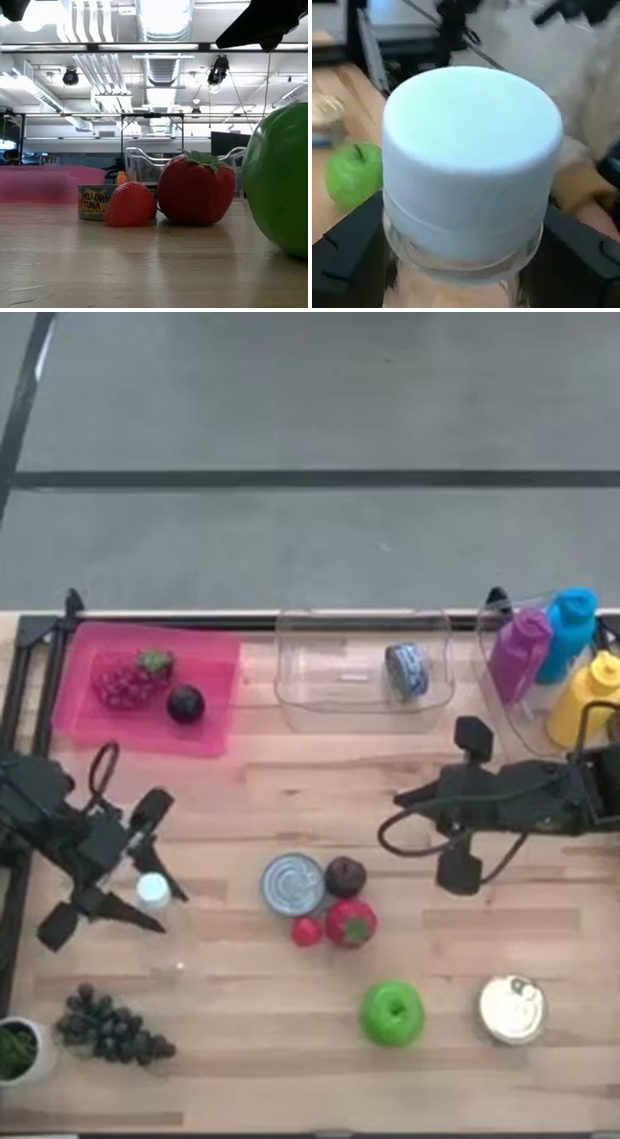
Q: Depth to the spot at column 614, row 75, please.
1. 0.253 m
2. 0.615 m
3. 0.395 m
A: 2. 0.615 m
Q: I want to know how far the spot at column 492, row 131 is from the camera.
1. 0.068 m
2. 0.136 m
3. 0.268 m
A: 1. 0.068 m
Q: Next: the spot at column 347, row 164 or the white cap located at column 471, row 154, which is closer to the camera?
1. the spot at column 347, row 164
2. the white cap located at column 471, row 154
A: 2. the white cap located at column 471, row 154
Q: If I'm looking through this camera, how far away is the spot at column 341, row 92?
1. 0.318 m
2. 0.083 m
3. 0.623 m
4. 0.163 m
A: 3. 0.623 m
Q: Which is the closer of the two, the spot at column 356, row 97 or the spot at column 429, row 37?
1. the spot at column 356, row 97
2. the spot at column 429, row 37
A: 1. the spot at column 356, row 97
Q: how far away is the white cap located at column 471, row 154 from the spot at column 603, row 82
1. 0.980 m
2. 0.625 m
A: 2. 0.625 m
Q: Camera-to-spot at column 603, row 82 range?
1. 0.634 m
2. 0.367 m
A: 1. 0.634 m
